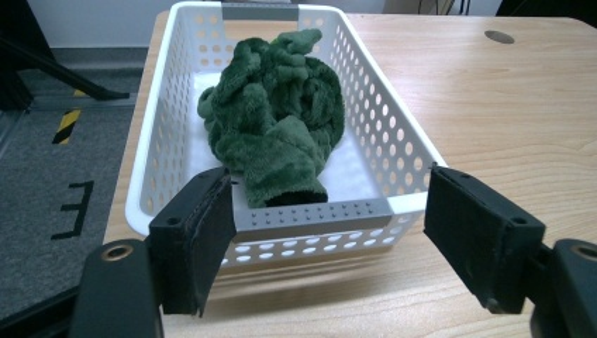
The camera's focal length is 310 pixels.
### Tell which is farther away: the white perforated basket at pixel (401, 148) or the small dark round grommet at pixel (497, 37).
the small dark round grommet

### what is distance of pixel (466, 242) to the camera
approx. 8.2 cm

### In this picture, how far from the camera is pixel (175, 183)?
approx. 21.6 cm

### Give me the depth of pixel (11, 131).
approx. 105.7 cm

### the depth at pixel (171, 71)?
approx. 23.9 cm

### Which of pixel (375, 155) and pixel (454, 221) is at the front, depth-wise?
pixel (454, 221)

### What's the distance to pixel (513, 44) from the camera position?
approx. 49.6 cm

